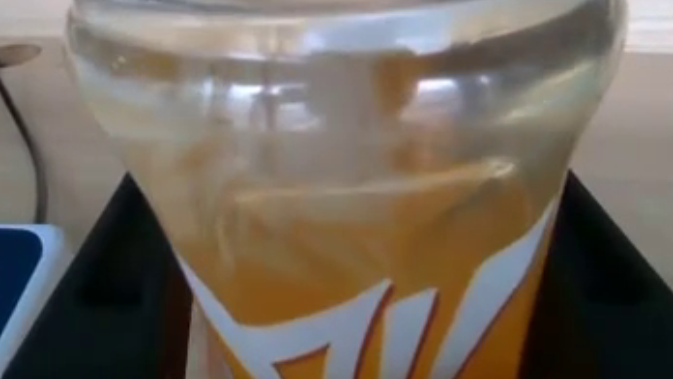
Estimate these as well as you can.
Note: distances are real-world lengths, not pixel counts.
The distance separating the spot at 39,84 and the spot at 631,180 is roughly 37.1cm.
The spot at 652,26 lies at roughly 39.3cm from the camera.
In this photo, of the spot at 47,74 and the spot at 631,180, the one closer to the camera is the spot at 631,180.
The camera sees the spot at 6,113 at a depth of 39.2cm.
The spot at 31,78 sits 43.0cm from the camera.
